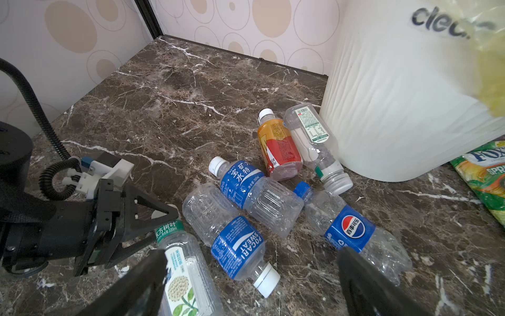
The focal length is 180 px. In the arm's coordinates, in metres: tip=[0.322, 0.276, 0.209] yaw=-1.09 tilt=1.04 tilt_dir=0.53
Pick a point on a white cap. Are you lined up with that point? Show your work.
White cap: at (267, 281)
Spot straight below the gripper: (259, 268)
Gap right in the picture: about 0.009 m
Gap up in the picture: about -0.013 m
Picture right, in the arm's axes = (cos(yaw), sin(yaw)) = (cos(-1.09), sin(-1.09)) = (0.462, -0.887)
Picture up, in the arm's axes = (-sin(yaw), cos(yaw)) = (0.887, 0.462)
Move = gap right * picture right + gap up * picture up = 0.009 * (0.462, -0.887) + (-0.013) * (0.887, 0.462) = (-0.007, -0.014) m
Goal = tip + move = (0.322, 0.276) + (-0.007, -0.014) = (0.315, 0.262) m
Length of the move = sqrt((-0.007)^2 + (-0.014)^2) = 0.016 m
Lined up (within 0.02 m)? 0.016 < 0.02, so yes
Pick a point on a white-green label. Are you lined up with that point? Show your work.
White-green label: at (316, 132)
Spot straight below the gripper: (259, 268)
Gap right in the picture: about 0.102 m
Gap up in the picture: about 0.184 m
Picture right, in the arm's axes = (cos(yaw), sin(yaw)) = (cos(-1.09), sin(-1.09)) = (0.462, -0.887)
Picture up, in the arm's axes = (-sin(yaw), cos(yaw)) = (0.887, 0.462)
Move = gap right * picture right + gap up * picture up = 0.102 * (0.462, -0.887) + 0.184 * (0.887, 0.462) = (0.210, -0.005) m
Goal = tip + move = (0.322, 0.276) + (0.210, -0.005) = (0.532, 0.271) m
Length of the move = sqrt(0.210^2 + (-0.005)^2) = 0.210 m
Lined up (within 0.02 m)? 0.210 >= 0.02, so no
